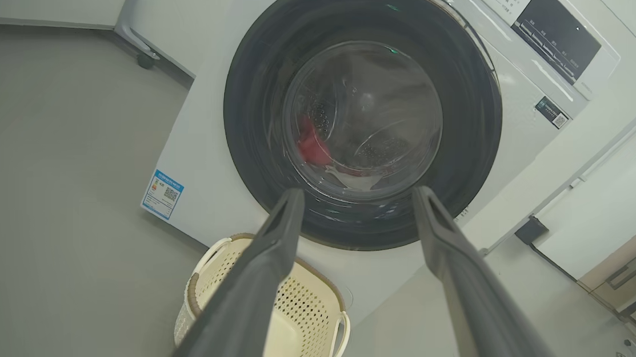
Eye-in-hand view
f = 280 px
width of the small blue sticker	65 millimeters
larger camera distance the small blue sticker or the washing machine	the small blue sticker
